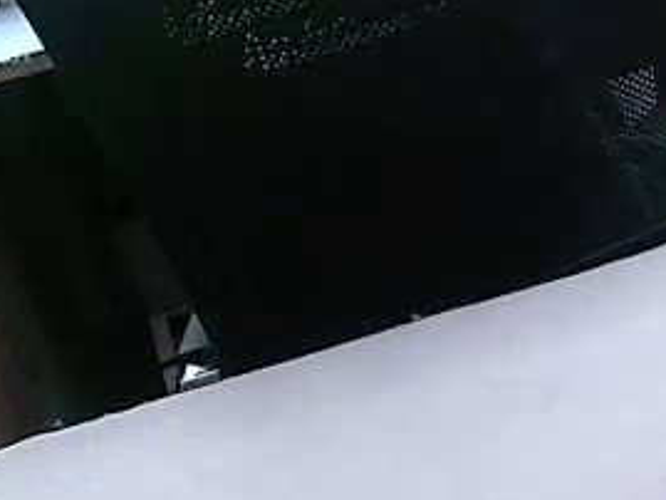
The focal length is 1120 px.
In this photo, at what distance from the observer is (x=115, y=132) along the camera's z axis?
0.69 m

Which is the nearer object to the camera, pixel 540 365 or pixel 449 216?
pixel 540 365

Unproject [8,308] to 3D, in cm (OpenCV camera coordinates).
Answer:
(-57.8, 10.8, 213.4)

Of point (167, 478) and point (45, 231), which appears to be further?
point (45, 231)

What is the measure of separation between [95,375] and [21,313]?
253mm

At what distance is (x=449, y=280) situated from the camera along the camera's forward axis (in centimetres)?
78.1

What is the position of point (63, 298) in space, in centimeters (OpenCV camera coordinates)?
(-53.1, 9.9, 233.9)

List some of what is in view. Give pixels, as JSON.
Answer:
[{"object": "black mesh chair", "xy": [451, 45]}]

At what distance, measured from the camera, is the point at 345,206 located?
2.410 feet

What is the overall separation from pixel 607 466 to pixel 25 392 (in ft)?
6.06

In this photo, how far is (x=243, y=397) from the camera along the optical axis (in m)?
0.52

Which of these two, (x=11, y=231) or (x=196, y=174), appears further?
(x=11, y=231)

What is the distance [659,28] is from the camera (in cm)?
68.3

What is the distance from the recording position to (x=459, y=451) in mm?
421

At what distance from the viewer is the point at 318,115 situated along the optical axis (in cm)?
69.0

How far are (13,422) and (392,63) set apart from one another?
1.51m

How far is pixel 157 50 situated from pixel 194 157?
74 mm

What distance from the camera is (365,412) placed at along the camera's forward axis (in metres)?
0.47
